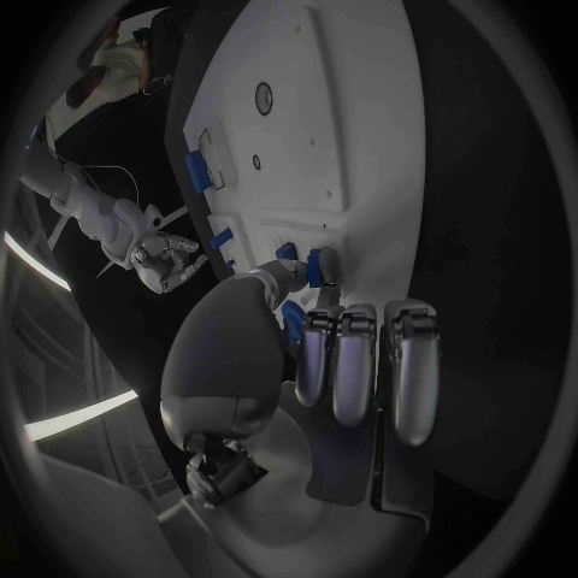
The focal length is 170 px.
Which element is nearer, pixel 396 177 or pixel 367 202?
pixel 396 177

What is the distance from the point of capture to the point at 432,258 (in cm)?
8.5

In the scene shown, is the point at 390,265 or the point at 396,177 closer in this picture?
the point at 396,177

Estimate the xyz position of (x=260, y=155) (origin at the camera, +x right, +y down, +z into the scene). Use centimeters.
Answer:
(-3.0, -10.1, 13.4)

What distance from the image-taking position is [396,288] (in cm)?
11.3

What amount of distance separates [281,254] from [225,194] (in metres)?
0.164

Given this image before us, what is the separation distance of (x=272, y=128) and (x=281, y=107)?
18mm

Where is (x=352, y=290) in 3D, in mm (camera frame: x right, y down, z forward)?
(57, 1, 149)

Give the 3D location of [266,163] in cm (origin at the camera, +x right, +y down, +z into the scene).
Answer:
(-2.4, -9.4, 13.4)

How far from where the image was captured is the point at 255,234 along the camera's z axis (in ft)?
0.771

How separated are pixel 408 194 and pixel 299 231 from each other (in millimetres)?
96

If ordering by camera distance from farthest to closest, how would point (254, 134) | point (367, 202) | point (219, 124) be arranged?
point (219, 124), point (254, 134), point (367, 202)

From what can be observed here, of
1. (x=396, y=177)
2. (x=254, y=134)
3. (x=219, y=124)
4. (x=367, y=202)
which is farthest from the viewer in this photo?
(x=219, y=124)

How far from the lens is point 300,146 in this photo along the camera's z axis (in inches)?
3.99

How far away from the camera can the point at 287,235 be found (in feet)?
0.545

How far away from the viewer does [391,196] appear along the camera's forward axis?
0.279 feet

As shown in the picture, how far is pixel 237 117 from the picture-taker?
0.125 m

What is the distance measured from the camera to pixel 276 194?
0.484 feet

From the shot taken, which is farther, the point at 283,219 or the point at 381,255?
the point at 283,219

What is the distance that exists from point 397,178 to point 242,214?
8.47 inches

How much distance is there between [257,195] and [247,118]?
0.228 ft

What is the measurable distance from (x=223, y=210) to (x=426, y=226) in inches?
12.22

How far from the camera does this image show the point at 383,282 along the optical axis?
120mm
